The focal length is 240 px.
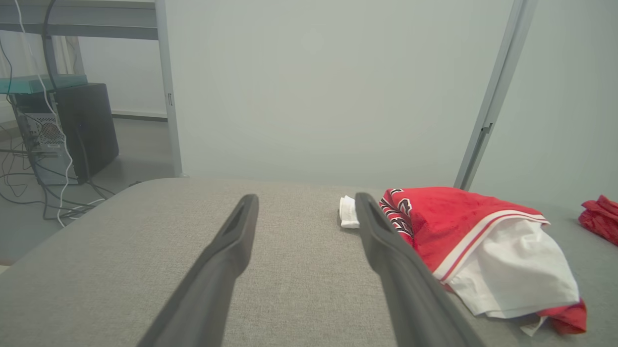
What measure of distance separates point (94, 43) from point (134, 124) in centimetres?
83.3

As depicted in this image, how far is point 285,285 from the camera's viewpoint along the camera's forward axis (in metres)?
0.26

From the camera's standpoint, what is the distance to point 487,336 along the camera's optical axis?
0.22 m

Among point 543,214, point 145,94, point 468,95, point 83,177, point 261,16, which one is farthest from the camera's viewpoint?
point 145,94

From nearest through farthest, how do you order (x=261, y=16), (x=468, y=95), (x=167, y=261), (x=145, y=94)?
(x=167, y=261) < (x=261, y=16) < (x=468, y=95) < (x=145, y=94)

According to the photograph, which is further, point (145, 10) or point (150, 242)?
point (145, 10)

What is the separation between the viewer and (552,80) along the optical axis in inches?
28.94

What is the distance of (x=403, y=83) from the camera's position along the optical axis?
2.433ft

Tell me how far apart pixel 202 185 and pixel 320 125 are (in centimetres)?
42.2

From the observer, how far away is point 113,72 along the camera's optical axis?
8.121 feet

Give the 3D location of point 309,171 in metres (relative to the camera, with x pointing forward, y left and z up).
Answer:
(0.843, -0.001, 0.006)

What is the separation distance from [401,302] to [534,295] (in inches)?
9.83

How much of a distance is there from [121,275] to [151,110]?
2.90 m

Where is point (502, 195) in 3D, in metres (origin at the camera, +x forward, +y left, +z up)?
(0.880, -0.716, -0.082)

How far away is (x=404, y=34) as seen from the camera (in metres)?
0.69

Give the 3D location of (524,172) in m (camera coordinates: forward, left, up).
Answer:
(0.853, -0.774, 0.006)

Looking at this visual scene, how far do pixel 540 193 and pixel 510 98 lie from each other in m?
0.42

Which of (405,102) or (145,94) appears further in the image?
(145,94)

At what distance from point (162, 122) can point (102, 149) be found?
1.37 m

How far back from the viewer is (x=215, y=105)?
0.76m

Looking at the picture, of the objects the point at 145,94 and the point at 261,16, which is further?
the point at 145,94

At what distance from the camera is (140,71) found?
8.121ft

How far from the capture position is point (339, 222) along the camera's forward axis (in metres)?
0.38
